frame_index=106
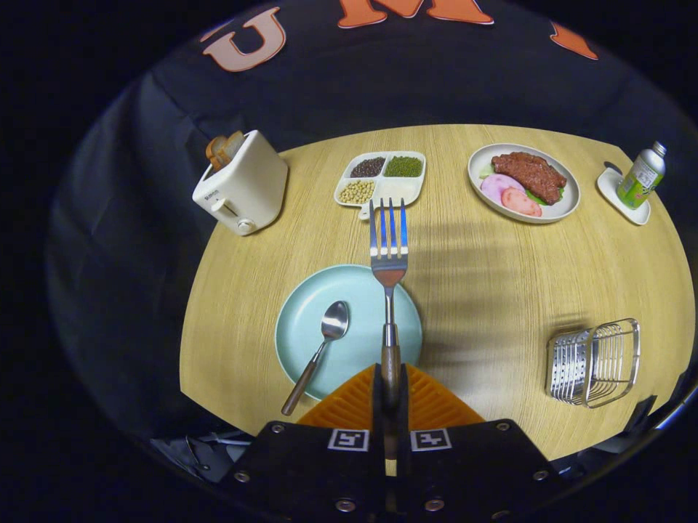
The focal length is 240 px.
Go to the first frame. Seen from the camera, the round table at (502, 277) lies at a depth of 271 mm.
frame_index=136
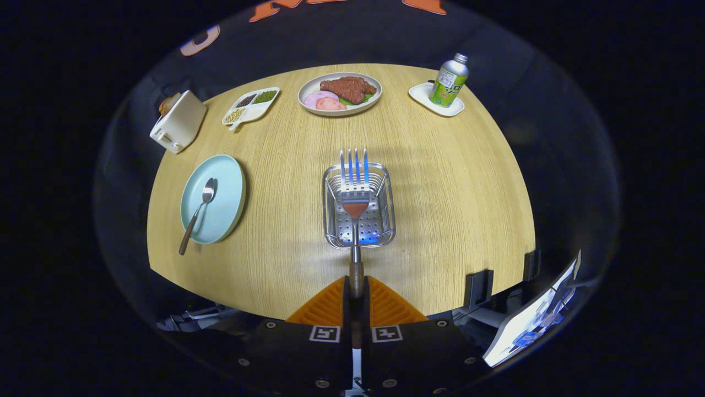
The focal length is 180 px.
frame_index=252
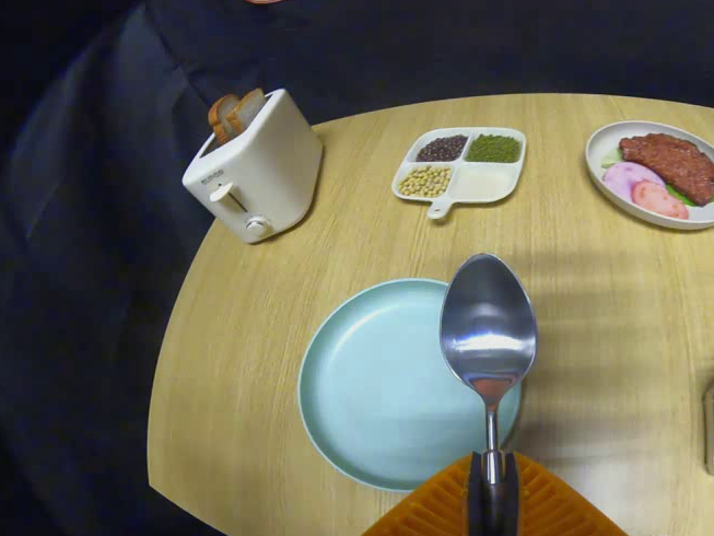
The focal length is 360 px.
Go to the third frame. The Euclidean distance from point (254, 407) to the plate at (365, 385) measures 162 mm.
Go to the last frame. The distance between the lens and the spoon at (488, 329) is 146 mm.
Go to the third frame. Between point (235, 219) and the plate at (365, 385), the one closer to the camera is the plate at (365, 385).
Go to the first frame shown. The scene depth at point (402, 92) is 465 mm.
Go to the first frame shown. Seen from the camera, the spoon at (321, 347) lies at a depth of 303 mm.
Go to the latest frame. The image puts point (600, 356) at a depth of 247 mm.
